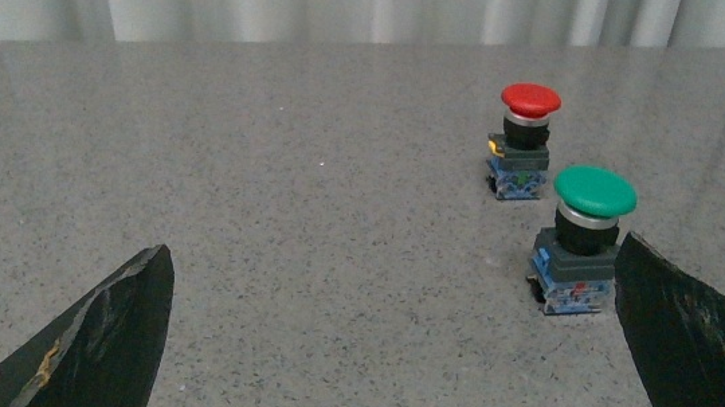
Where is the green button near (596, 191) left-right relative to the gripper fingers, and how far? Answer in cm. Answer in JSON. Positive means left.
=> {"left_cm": -11.7}
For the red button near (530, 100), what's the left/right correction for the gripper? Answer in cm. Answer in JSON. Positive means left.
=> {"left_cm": -11.8}
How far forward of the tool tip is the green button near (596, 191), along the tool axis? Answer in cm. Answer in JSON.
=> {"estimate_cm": 13.4}
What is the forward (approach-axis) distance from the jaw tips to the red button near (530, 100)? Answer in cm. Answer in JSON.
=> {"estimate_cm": 23.7}
